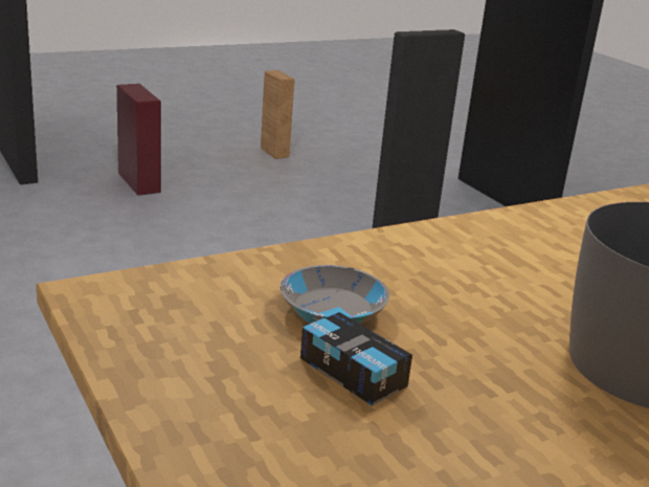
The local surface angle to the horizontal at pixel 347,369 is 90 deg.
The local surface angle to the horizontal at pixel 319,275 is 54 deg.
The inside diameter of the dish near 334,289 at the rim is 12cm.
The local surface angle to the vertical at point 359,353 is 90 deg.
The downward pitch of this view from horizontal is 25 deg.
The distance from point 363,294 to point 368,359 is 19cm.
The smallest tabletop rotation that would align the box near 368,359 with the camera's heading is 46 deg.
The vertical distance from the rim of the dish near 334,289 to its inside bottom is 2cm.
